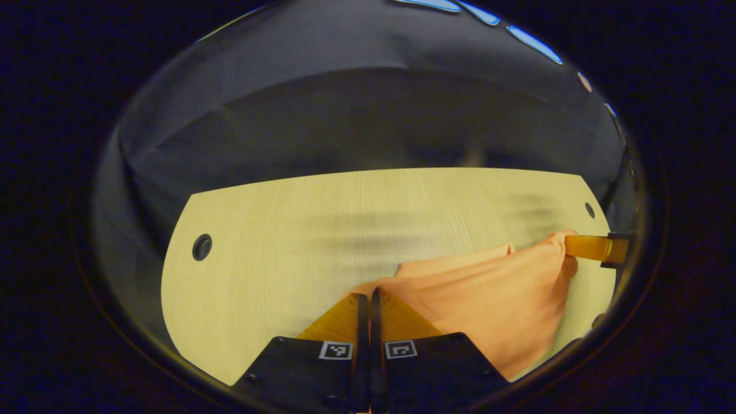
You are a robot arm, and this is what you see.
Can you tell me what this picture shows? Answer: A fisheye view shows a gripper at a pale wood-look table with orange cloth stretched toward another gripper on the right, against a dark backdrop.
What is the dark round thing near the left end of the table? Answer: It is a round black hole or grommet in the tabletop.
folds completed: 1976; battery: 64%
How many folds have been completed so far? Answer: 1976 folds
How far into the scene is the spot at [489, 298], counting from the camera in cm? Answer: About 16.3 centimetres
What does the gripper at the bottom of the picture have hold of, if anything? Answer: a piece of orange fabric
